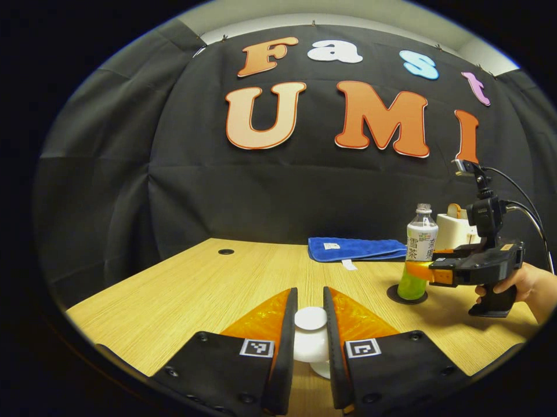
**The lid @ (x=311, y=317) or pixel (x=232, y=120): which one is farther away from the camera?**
pixel (x=232, y=120)

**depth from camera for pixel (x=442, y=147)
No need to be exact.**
44 centimeters

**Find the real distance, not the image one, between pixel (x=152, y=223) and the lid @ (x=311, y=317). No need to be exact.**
80 centimeters

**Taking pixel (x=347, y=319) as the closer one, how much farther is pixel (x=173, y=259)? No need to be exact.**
39 centimeters

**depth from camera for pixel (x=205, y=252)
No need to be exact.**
58 centimeters

